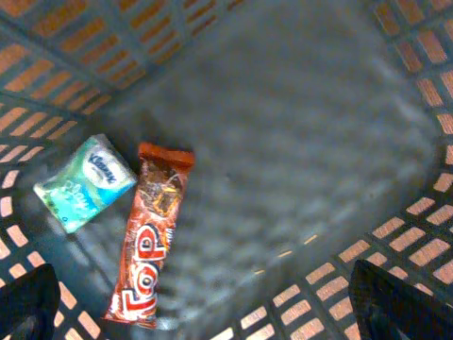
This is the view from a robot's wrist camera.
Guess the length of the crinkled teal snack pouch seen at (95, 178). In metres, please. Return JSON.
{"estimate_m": 0.074}

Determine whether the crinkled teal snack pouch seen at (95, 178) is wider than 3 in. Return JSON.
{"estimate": false}

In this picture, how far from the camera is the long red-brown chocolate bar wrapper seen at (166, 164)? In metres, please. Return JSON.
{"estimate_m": 0.268}

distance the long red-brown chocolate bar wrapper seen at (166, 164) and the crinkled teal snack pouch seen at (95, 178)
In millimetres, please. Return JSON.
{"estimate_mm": 60}

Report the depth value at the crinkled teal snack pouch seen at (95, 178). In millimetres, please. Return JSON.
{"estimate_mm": 254}

